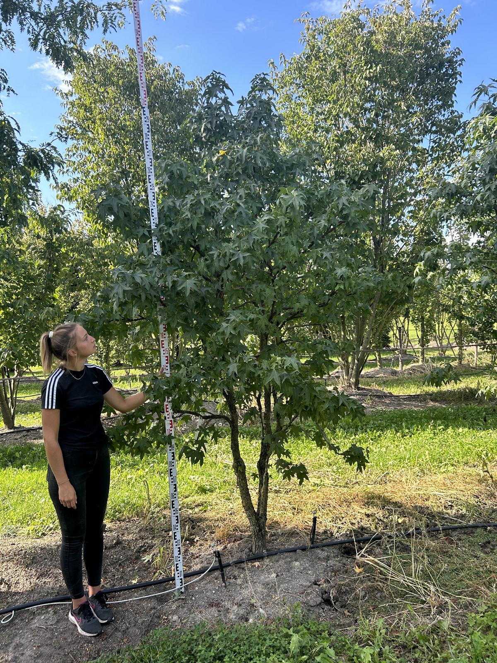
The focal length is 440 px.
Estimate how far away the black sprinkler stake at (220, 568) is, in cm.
284.6
